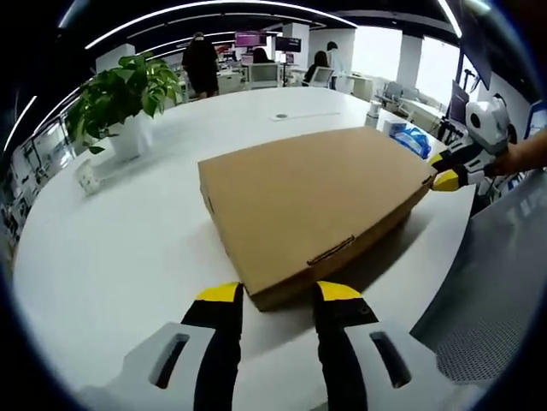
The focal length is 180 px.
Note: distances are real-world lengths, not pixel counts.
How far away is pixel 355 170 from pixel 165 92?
1.830 ft

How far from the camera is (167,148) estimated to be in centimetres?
41.2

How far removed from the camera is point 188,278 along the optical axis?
18.2 cm

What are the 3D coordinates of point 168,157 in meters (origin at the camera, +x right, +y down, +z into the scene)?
(-0.273, -0.113, 0.374)

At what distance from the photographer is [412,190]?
155mm

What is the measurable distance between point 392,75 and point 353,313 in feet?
18.780

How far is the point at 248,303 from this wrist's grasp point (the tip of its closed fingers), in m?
0.077

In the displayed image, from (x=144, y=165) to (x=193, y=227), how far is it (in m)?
0.283

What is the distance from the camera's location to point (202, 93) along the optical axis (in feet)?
7.125

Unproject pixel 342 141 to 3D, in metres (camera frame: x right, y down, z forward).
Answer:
(0.080, -0.080, 0.215)

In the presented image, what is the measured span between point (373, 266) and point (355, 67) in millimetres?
6196

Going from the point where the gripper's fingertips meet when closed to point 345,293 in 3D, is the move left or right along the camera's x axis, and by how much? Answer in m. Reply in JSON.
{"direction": "right", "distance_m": 0.041}

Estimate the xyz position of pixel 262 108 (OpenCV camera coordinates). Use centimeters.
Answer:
(-6.6, -36.6, 62.5)

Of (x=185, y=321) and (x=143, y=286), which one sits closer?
(x=185, y=321)

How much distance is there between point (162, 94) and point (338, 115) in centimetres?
59.1

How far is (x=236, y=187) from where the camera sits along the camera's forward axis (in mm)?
151

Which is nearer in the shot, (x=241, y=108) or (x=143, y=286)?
(x=143, y=286)

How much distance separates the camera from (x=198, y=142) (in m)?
0.423

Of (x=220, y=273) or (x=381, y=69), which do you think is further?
(x=381, y=69)

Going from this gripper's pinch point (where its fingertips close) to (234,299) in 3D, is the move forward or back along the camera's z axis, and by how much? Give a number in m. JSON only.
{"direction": "back", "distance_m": 0.036}

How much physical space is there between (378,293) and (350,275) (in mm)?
43

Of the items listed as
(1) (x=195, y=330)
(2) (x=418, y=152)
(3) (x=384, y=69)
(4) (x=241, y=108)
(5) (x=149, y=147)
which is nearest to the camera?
(1) (x=195, y=330)

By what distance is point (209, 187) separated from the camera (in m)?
0.152

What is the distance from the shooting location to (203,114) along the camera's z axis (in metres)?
0.608

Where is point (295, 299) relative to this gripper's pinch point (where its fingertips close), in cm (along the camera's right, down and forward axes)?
(1.9, 5.1, 5.0)

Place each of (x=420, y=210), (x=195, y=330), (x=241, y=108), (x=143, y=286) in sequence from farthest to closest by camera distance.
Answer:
(x=241, y=108)
(x=420, y=210)
(x=143, y=286)
(x=195, y=330)

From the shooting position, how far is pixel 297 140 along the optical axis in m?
0.210
